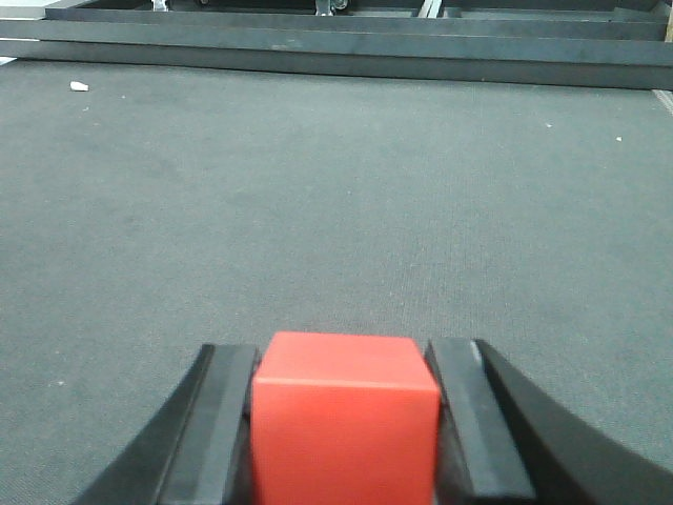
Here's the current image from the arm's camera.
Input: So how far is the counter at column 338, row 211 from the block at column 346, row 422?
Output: 0.496 meters
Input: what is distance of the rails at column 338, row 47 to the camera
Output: 0.931 meters
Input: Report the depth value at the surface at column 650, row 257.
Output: 0.509 meters
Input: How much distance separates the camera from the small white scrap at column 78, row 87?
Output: 0.932 meters
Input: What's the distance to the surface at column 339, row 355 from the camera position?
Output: 0.111 meters
